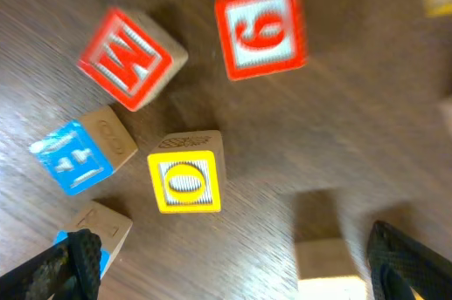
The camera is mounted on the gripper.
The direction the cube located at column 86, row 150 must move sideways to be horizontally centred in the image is right.
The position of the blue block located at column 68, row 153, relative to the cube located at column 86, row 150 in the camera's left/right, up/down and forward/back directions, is 0.9 cm left, 0.1 cm down and 0.1 cm forward.
